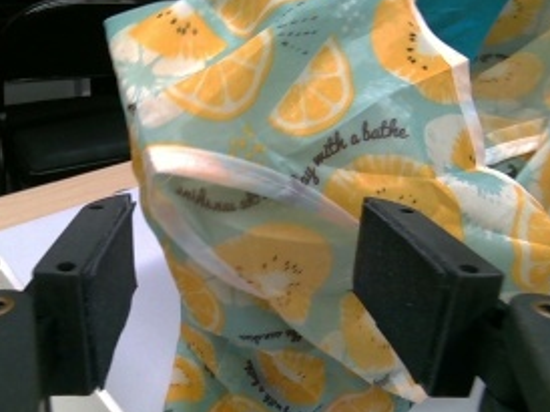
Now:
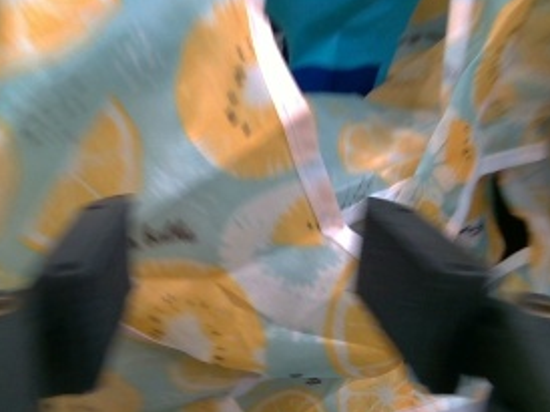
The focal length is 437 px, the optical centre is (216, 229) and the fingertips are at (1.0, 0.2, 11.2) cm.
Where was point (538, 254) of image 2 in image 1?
out of view
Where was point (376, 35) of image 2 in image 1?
[470, 33]
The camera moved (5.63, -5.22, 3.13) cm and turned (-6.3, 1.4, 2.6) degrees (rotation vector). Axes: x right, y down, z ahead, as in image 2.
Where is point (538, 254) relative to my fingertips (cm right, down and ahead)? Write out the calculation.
Match in image 1: out of view, so can't triangulate
Depth by eye ≈ 23.8 cm
Right of the camera ≈ 17.7 cm
Down from the camera ≈ 1.4 cm
From the fingertips = (right, down, depth) − fingertips = (17.7, 1.4, 23.8) − (1.0, 0.2, 11.2) = (16.7, 1.2, 12.6) cm
Between the fingers? no
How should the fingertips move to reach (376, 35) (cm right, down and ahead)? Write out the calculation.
Match in image 1: (470, 33)
Lens distortion: small
Corrected for the turn = (470, 33) rotated by (6.3, -1.4, -2.6) degrees = (460, -37)
Disparity in x = 460 − 376 = 84 px
Pixels from centre = 460 − 216 = 244 px
Depth = (focal length × move right − pixels from centre × move ahead) ÷ disparity = (437 × 5.63 − 244 × 3.13) ÷ 84 = (2460.31 − 763.72) ÷ 84 = 1696.59 ÷ 84 = 20.2 cm
Right of the camera = (x − centre x) × depth ÷ focal length = (376 − 216) × 20.2 ÷ 437 = 7.4 cm
Down from the camera = (y − centre y) × depth ÷ focal length = (35 − 229) × 20.2 ÷ 437 = -9.0 cm
From the fingertips = (right, down, depth) − fingertips = (7.4, -9.0, 20.2) − (1.0, 0.2, 11.2) = (6.4, -9.2, 9.0) cm
Between the fingers? no
